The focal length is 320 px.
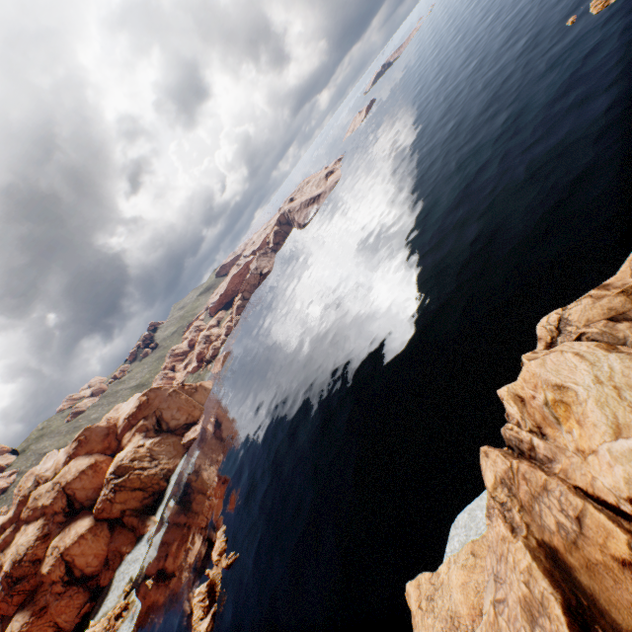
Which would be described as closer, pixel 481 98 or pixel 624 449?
pixel 624 449

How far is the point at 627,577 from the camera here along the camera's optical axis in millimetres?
8453

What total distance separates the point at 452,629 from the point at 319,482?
1044 inches

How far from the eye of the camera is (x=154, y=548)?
242 ft

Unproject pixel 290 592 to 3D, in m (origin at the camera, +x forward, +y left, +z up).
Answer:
(34.78, 2.77, -30.49)

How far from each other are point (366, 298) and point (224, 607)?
5039 centimetres

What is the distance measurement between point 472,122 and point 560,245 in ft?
154

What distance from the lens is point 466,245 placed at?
4419cm

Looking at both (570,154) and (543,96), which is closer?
(570,154)

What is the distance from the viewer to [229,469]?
2569 inches

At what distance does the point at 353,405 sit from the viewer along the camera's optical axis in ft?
146

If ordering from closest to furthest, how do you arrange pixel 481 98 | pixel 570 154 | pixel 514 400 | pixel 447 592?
1. pixel 514 400
2. pixel 447 592
3. pixel 570 154
4. pixel 481 98

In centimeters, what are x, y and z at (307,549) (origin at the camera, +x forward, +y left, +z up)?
(3634, 97, -2686)

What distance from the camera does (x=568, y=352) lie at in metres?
11.7

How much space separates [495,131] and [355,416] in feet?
178

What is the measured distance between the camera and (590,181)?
110 feet

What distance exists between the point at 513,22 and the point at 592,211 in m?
82.3

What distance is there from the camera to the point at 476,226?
147 ft

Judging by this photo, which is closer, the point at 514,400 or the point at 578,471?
the point at 578,471

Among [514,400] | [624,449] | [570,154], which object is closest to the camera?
[624,449]

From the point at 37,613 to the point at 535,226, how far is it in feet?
428

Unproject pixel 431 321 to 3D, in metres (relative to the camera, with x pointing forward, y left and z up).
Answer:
(41.28, -15.03, -0.71)

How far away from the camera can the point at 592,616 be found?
9367 millimetres
